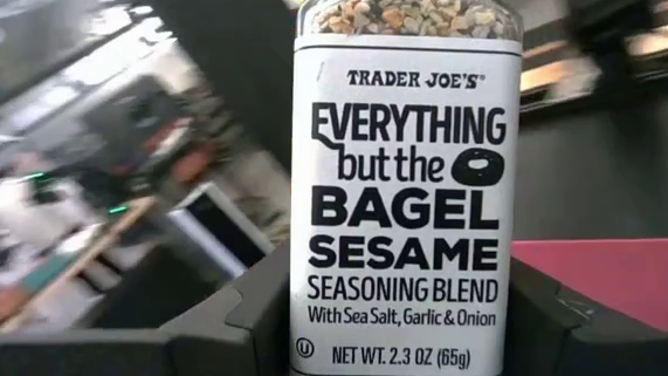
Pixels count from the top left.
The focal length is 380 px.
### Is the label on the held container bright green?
No, it's white.

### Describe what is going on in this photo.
A dark gripper is holding a clear container of Trader Joe's Everything but the Bagel Sesame seasoning, with its white label facing the camera. The background is tilted and blurry, with a cluttered area on the left. A pink surface is visible on the right.

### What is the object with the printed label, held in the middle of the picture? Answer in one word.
Jar

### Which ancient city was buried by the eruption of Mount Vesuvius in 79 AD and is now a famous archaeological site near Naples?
Pompeii was buried by the eruption of Mount Vesuvius in 79 AD.

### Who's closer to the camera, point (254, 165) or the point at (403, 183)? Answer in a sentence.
For point (254, 165) versus the point at (403, 183), closer to the camera is the point at (403, 183).

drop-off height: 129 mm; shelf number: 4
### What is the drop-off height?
The drop-off height is 129 mm.

